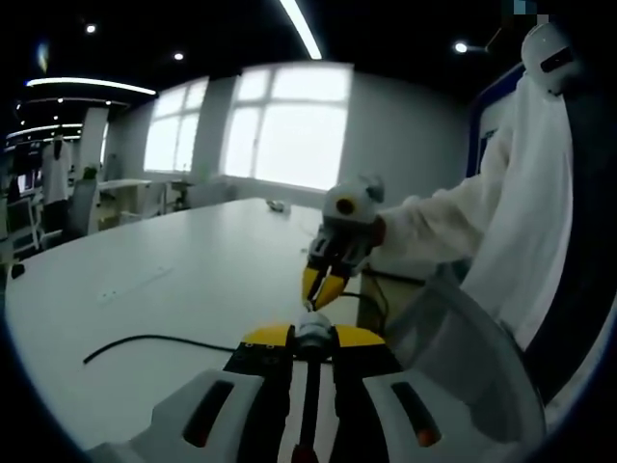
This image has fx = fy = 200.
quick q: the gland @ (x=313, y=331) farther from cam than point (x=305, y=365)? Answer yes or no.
No.
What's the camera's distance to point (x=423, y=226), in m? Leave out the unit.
0.33
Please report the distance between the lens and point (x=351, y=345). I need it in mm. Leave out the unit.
83
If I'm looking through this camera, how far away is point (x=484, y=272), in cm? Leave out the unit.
20
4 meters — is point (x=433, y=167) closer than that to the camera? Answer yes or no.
Yes.
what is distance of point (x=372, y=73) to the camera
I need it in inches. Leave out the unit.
73
